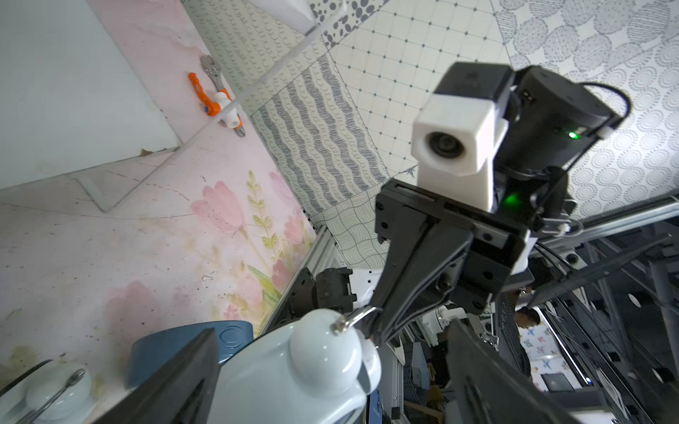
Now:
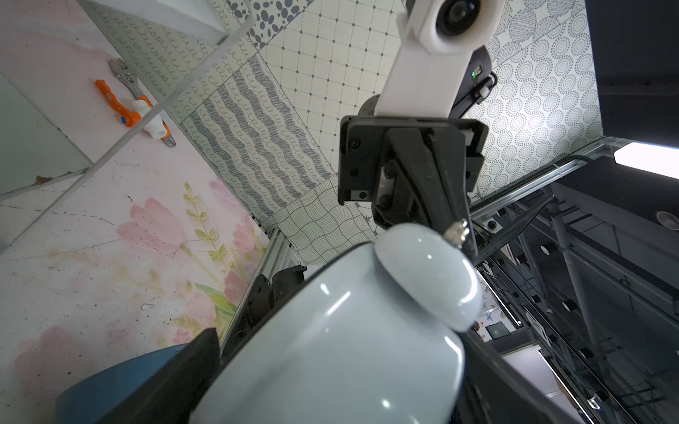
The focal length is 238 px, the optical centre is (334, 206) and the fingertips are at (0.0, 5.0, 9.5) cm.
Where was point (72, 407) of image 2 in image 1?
[142, 354]
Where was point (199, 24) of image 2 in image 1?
[297, 13]
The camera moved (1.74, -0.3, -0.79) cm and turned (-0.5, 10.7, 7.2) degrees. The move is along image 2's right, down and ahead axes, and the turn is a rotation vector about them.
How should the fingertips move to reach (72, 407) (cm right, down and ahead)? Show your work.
In image 1: (142, 354)
Lens distortion: small, but non-square pixels can throw off triangulation
Depth: about 20.0 cm
Right of the camera: about -22.1 cm
Down from the camera: about 15.9 cm
From the fingertips = (right, down, depth) - fingertips = (-22.1, 15.9, 20.0) - (0.0, 5.0, 9.5) = (-22.1, 10.9, 10.5) cm
If I closed now, would that point be between the fingertips? no
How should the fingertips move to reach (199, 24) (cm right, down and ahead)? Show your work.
In image 1: (297, 13)
Lens distortion: small, but non-square pixels can throw off triangulation
Depth: about 14.5 cm
Right of the camera: about -8.2 cm
Down from the camera: about -10.4 cm
From the fingertips = (right, down, depth) - fingertips = (-8.2, -10.4, 14.5) - (0.0, 5.0, 9.5) = (-8.2, -15.4, 5.0) cm
If I closed now, would that point be between the fingertips? no
